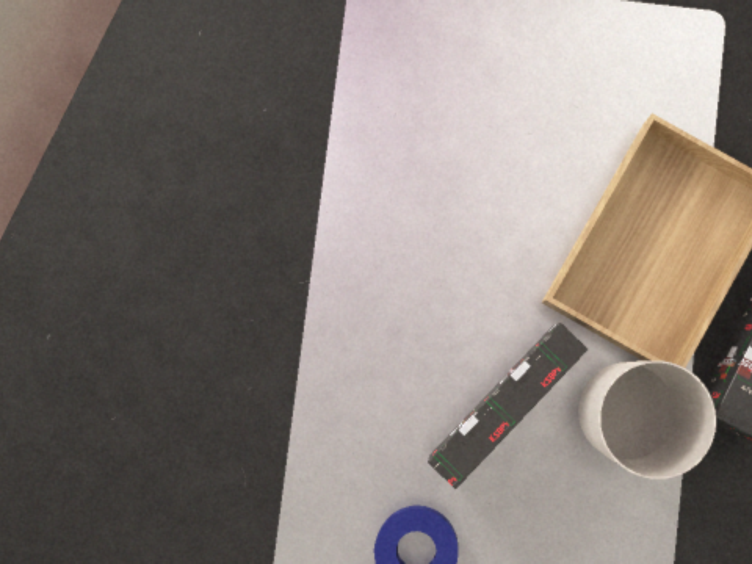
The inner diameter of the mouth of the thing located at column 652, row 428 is 8.0cm.
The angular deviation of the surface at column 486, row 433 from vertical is 90°.
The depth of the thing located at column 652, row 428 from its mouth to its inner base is 11.8cm.
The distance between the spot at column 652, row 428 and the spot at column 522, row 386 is 13.2cm.
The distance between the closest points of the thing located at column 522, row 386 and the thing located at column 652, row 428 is 2.2cm.
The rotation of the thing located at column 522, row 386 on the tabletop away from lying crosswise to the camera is 46°.
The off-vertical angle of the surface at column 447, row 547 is 89°.
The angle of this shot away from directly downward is 7°.
